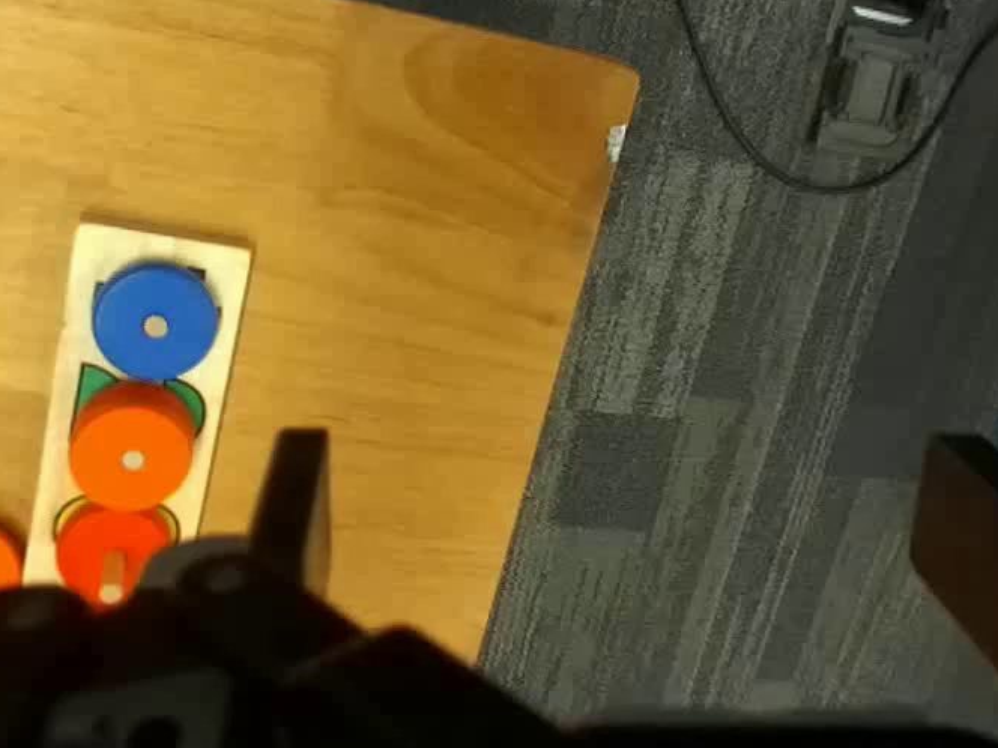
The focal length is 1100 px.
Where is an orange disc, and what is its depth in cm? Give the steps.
Pixel: (133, 436)
Opposite edges: (124, 509), (138, 382)
Apparent span = √((138 - 124)² + (509 - 382)²) = 128 px
Actual span ≈ 4.0 cm
Distance = focal length × actual span / apparent span = 1100 × 4.0 / 128 = 34.4 cm
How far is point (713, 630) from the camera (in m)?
1.637
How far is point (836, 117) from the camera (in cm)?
139.9
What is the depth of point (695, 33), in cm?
131.5
